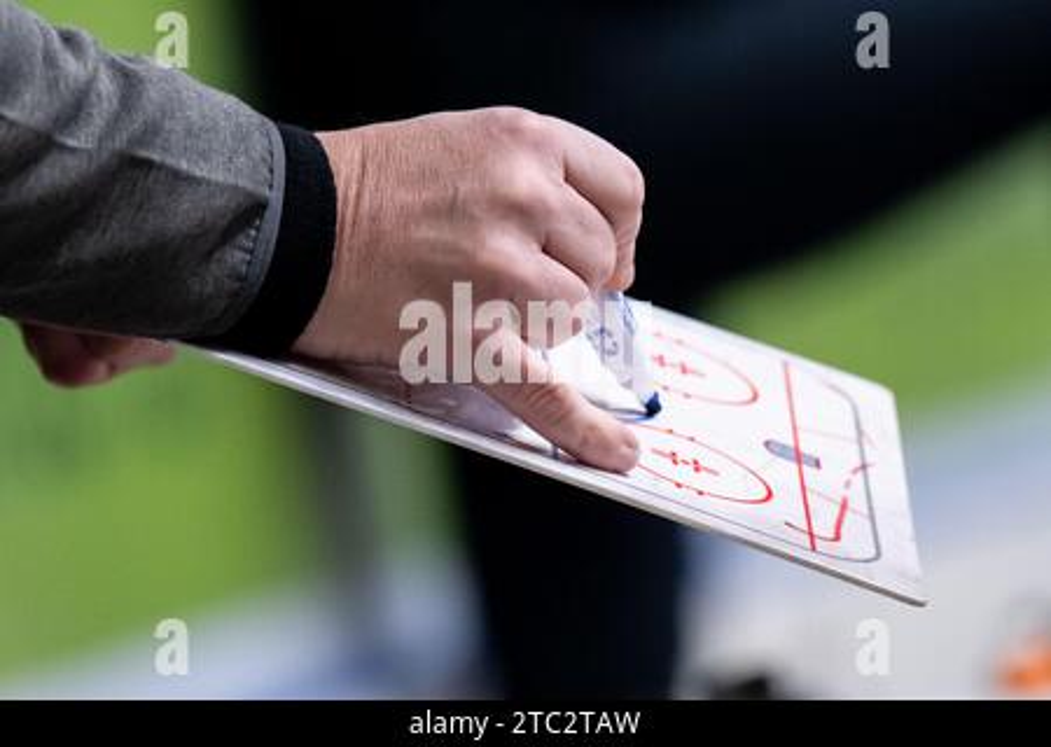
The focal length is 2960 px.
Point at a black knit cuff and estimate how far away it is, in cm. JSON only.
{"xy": [293, 255], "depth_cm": 110.3}
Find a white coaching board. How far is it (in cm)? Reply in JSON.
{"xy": [711, 449], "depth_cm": 123.4}
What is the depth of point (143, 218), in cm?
108.0
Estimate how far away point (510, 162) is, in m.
1.135
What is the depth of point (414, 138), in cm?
115.3
